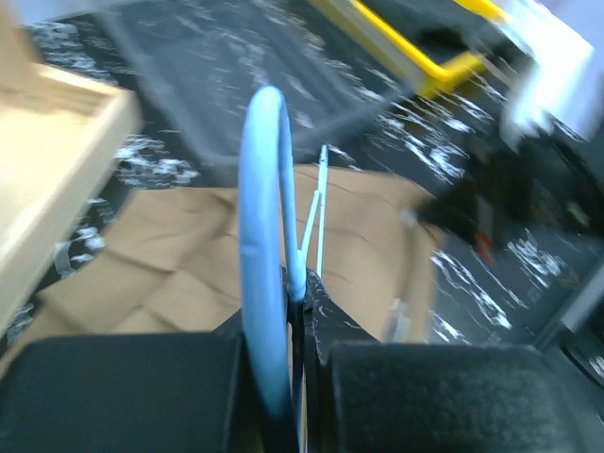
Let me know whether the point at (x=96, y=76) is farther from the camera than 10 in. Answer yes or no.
yes
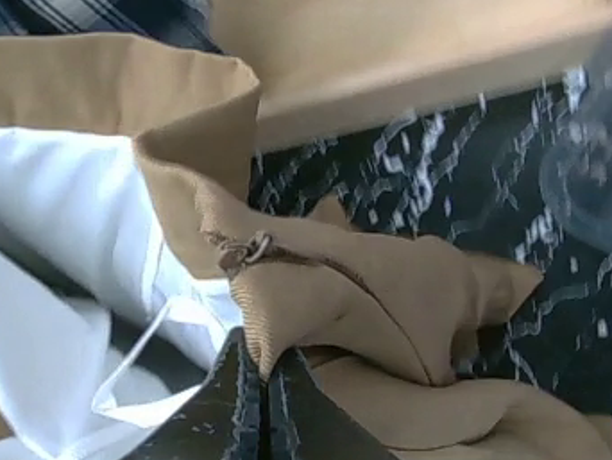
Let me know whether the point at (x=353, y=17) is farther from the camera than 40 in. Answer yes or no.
no
